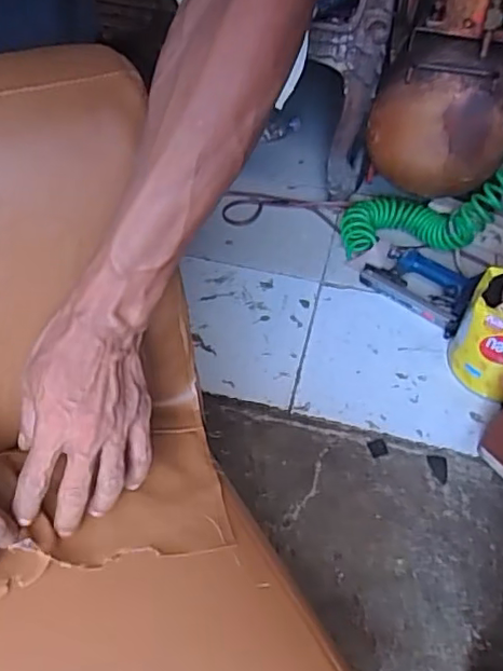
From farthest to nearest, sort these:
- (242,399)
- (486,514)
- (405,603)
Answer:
(242,399), (486,514), (405,603)

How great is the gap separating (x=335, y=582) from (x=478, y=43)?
0.829m

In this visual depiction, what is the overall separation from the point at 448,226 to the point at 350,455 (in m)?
0.487

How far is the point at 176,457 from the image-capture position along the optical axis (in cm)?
50.7

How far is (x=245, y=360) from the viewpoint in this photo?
37.84 inches

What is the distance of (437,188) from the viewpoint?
1059 millimetres

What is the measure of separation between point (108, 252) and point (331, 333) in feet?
2.114

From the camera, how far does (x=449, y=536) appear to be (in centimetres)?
78.9

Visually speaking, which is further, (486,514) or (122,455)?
(486,514)

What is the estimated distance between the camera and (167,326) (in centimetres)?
51.2

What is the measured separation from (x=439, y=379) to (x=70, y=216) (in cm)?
68.2

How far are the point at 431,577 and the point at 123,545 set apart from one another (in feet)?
1.473

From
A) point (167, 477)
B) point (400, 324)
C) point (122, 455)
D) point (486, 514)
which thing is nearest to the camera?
point (122, 455)

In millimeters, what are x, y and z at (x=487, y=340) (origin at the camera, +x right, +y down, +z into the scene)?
(320, 7, 863)

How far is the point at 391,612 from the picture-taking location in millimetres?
713

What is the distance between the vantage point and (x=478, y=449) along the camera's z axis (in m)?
0.858

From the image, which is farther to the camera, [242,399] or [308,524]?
[242,399]

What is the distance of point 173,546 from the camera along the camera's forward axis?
1.487ft

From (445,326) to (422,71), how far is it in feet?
1.296

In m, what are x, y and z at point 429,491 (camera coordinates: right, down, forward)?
(0.234, 0.207, 0.833)

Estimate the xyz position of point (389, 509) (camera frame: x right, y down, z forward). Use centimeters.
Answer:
(17.7, 22.7, 81.2)

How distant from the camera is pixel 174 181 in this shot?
374 millimetres

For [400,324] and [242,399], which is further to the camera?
[400,324]
